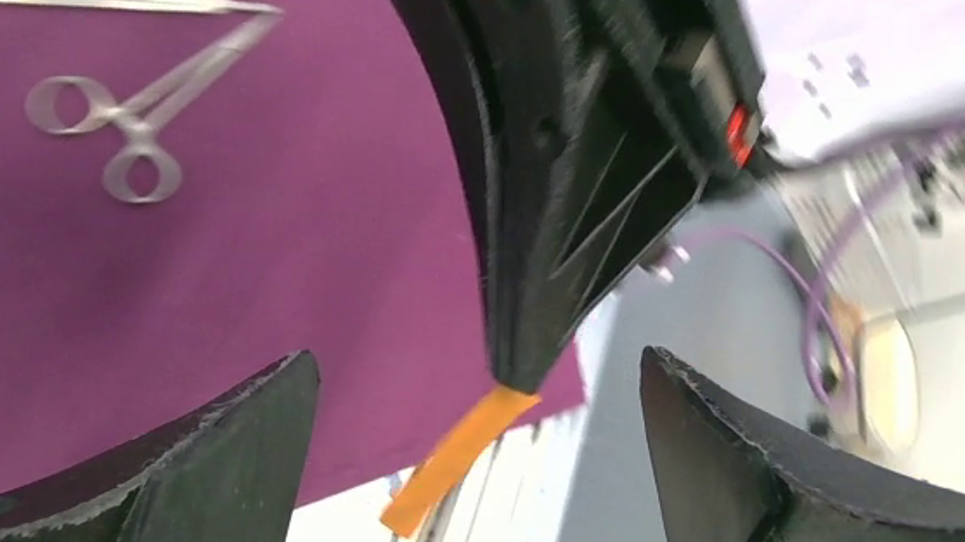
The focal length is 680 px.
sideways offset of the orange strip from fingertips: 0.9 cm left
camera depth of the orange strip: 18.8 cm
